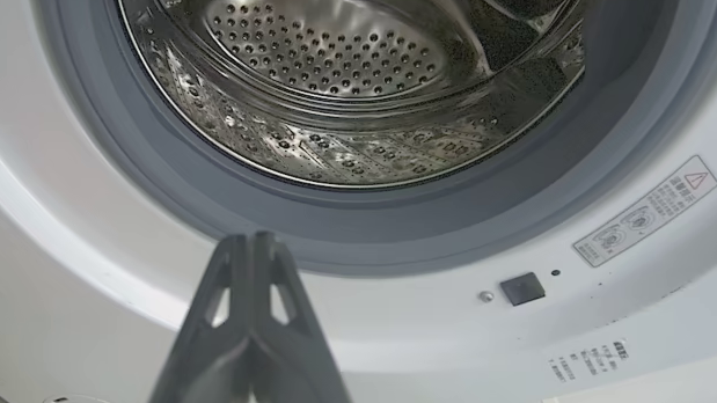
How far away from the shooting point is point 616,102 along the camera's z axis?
0.326 m

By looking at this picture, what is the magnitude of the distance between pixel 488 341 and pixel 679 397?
1888mm

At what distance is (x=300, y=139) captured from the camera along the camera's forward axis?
0.692m

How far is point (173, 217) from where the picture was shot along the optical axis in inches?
14.30

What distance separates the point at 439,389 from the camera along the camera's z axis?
0.424 metres

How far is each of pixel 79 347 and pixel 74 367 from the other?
0.032m

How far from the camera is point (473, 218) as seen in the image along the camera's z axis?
0.368 m

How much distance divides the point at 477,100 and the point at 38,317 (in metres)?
0.538

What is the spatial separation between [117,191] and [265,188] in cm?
10.7

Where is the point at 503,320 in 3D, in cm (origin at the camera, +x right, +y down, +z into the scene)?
(9.7, 8.2, 40.4)

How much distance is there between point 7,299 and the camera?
0.387 metres

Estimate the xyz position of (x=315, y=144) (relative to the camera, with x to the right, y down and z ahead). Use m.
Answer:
(-0.054, -0.069, 0.695)

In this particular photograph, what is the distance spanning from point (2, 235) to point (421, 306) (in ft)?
0.955

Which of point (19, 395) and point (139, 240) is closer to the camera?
point (139, 240)

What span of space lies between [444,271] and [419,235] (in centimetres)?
3.3

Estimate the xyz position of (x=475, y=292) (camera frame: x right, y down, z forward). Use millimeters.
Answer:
(76, 61, 394)

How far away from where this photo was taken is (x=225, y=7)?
0.668m

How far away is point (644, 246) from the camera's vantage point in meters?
0.366

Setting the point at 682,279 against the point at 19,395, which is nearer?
the point at 682,279

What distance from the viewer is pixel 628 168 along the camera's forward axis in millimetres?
334
